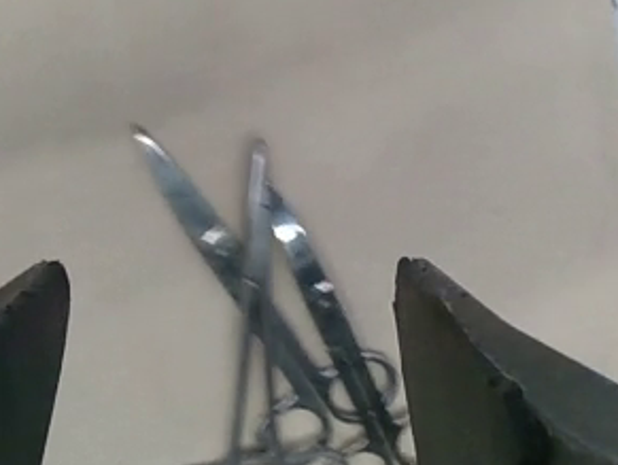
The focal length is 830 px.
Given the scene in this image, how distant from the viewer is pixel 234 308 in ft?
0.851

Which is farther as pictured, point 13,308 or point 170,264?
point 170,264

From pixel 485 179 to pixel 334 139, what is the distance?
2.26 inches

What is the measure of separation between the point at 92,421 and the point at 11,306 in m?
0.151

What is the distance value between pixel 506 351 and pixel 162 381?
177 millimetres

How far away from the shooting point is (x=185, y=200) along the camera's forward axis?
0.783 ft

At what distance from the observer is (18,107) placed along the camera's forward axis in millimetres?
211

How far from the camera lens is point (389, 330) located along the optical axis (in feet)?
0.935

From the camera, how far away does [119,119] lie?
222 mm

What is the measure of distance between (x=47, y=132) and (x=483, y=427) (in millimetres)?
157

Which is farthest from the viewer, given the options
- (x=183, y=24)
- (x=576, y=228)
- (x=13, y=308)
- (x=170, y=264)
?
(x=576, y=228)

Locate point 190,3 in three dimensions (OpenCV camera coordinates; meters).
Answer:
(-0.032, -0.061, 0.216)

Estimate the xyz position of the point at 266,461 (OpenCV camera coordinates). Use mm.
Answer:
(-15, 76, 289)

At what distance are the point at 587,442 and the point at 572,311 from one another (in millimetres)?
249

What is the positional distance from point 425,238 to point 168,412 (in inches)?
3.90

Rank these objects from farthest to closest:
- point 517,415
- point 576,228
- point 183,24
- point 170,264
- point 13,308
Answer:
1. point 576,228
2. point 170,264
3. point 183,24
4. point 13,308
5. point 517,415

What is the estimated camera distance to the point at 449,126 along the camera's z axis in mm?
260

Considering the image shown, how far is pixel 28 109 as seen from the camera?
0.212 meters

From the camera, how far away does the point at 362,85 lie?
244mm

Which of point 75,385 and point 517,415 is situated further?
point 75,385

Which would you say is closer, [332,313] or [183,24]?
[183,24]

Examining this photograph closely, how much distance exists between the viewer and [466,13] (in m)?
0.247

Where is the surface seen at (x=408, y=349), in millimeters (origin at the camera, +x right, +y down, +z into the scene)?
(17, 19, 143)
